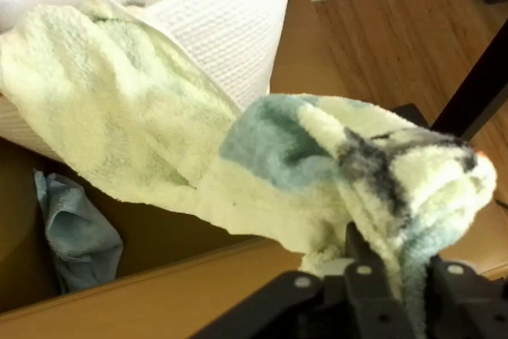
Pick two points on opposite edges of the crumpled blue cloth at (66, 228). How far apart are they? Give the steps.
Physical size: about 9.0 cm
Endpoints: (44, 235), (105, 217)
Apparent size = sqrt((105 - 44)^2 + (235 - 217)^2) = 64 px
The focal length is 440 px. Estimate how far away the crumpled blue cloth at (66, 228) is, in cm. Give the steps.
Depth = focal length * physical size / apparent size = 440 * 9.0 / 64 = 61.9 cm
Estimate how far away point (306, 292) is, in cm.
11.8
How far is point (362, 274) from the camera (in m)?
0.12
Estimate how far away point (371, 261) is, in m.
0.14
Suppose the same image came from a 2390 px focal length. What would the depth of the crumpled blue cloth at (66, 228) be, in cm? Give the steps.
Depth = focal length * physical size / apparent size = 2390 * 9.0 / 64 = 336.1 cm
